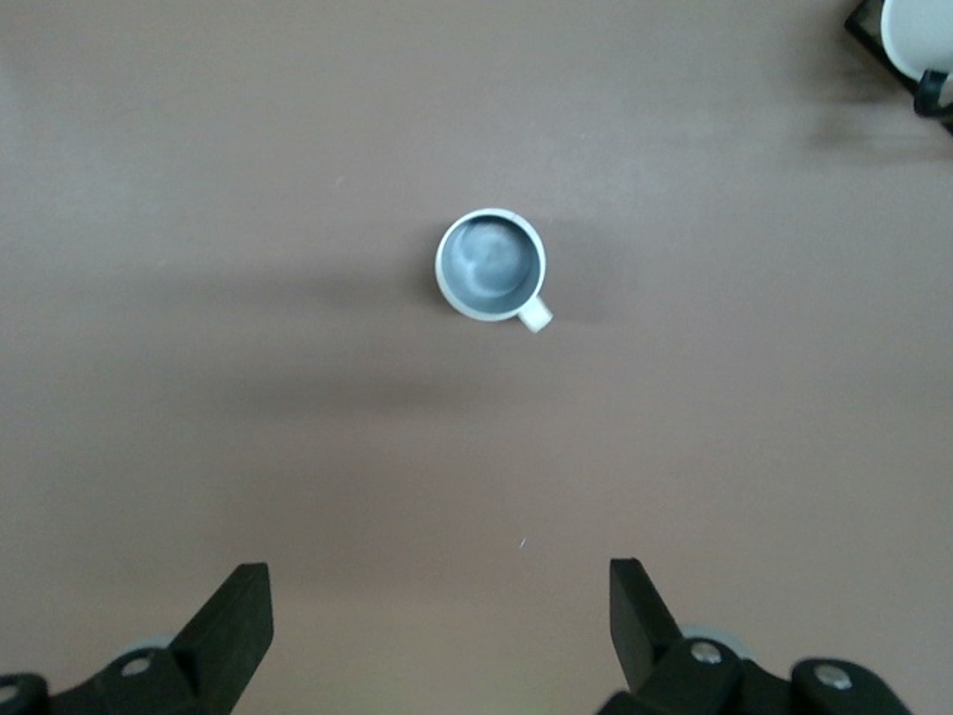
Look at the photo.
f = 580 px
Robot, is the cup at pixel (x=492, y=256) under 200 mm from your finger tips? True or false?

False

